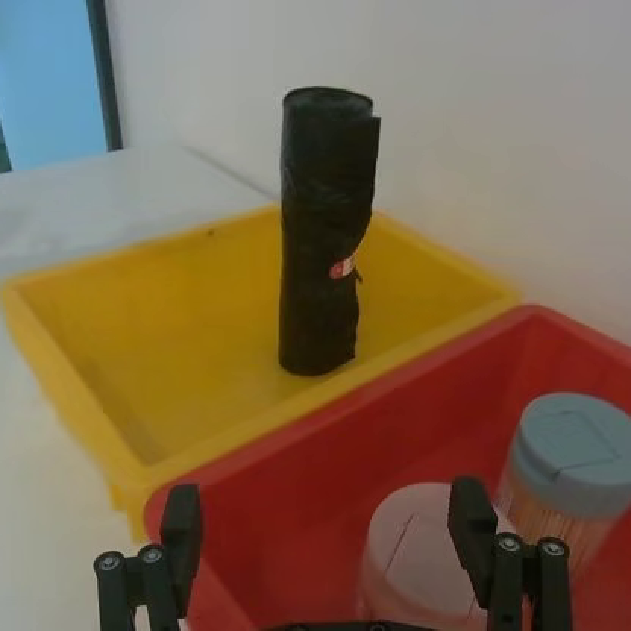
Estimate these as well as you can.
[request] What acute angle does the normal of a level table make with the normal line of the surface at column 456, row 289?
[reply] Approximately 79 degrees
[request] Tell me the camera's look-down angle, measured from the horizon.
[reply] Approximately 34 degrees
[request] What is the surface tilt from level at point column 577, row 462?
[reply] Approximately 5 degrees
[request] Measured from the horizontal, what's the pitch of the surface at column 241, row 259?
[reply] Approximately 85 degrees
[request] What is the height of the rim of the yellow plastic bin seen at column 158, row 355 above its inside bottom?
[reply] Approximately 70mm
